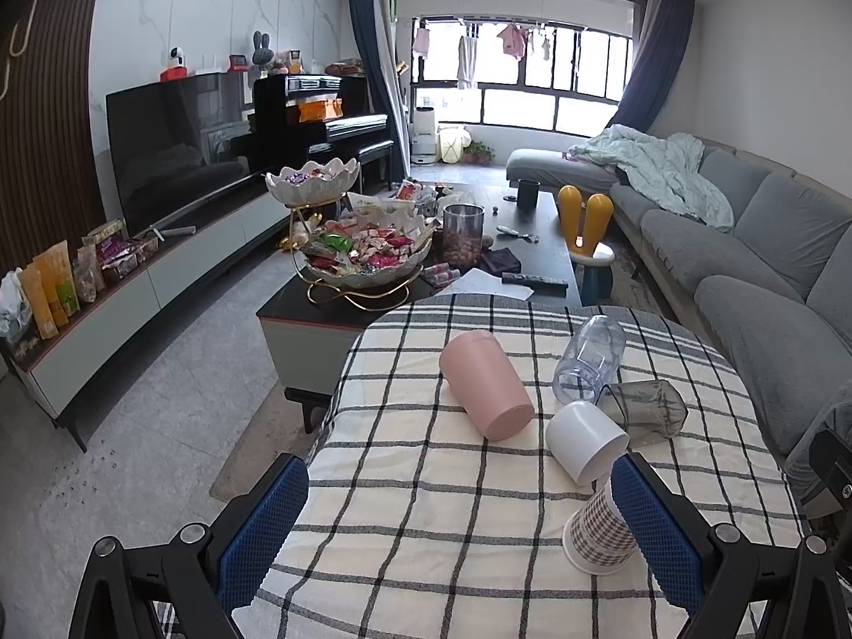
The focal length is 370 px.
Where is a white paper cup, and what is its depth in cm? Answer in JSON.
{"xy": [584, 441], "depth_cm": 31.6}
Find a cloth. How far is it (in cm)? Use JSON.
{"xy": [661, 170], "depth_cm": 189.6}
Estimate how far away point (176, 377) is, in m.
1.107
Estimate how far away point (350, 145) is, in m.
2.408
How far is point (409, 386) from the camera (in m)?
0.442
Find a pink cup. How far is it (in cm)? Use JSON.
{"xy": [478, 370], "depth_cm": 37.9}
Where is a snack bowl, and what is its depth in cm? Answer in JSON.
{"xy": [338, 176], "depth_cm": 59.3}
